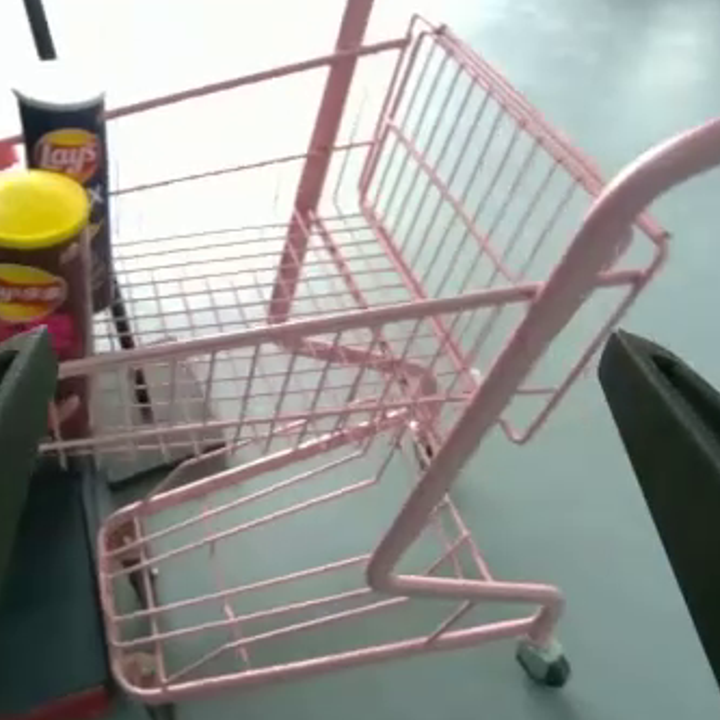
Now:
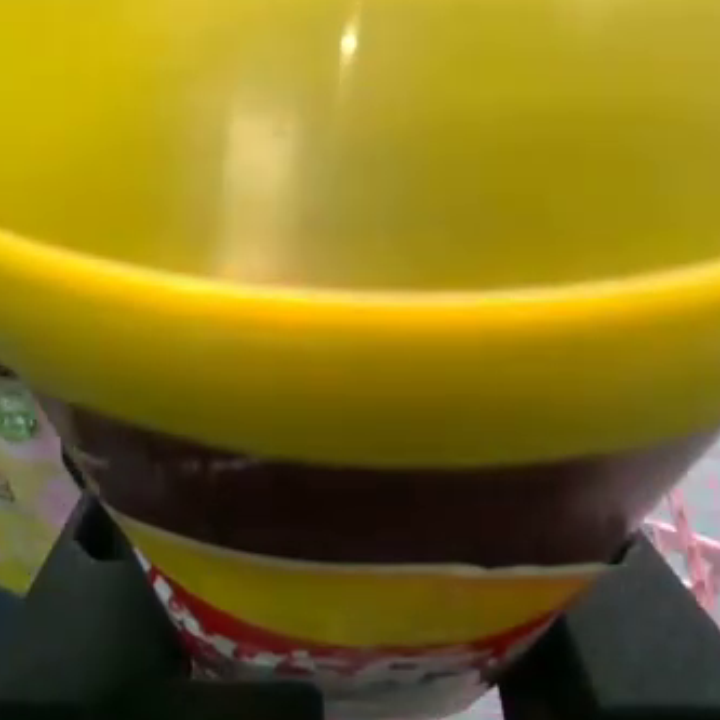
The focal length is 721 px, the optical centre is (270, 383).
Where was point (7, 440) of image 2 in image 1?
out of view
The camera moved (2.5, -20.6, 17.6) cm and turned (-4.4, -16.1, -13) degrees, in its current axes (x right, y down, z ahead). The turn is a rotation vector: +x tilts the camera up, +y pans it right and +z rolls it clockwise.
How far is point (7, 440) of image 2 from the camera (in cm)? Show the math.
Same point in image 1: out of view, so can't triangulate
Estimated depth ≈ 44.7 cm
